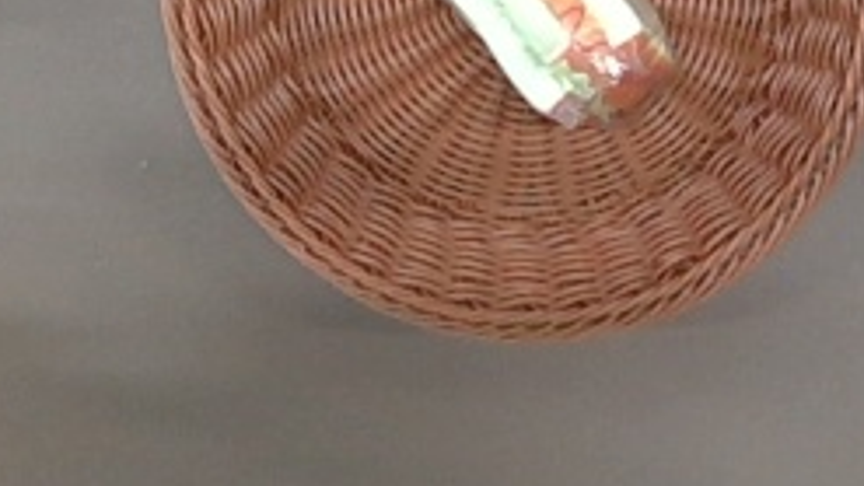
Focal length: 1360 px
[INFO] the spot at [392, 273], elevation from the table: 0.046 m
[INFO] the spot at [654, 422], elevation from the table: 0.000 m
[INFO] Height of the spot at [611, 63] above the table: 0.126 m
